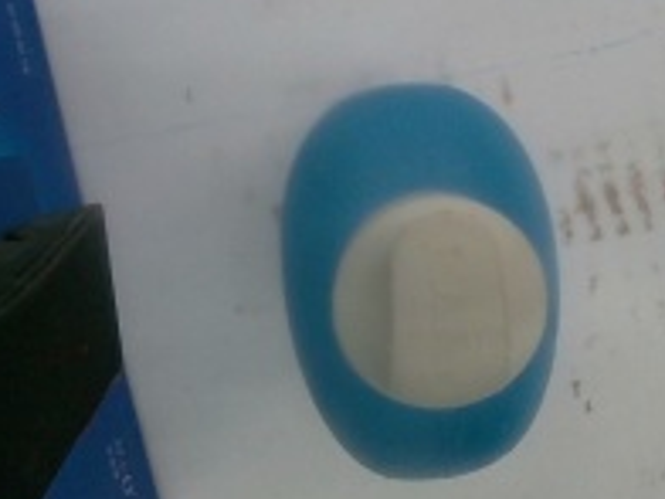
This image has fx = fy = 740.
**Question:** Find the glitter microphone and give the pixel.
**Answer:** Glitter microphone not visible.

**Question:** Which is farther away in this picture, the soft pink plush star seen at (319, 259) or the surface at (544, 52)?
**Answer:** Soft pink plush star not visible.

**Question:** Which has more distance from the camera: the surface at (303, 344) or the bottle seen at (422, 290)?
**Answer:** surface at (303, 344)

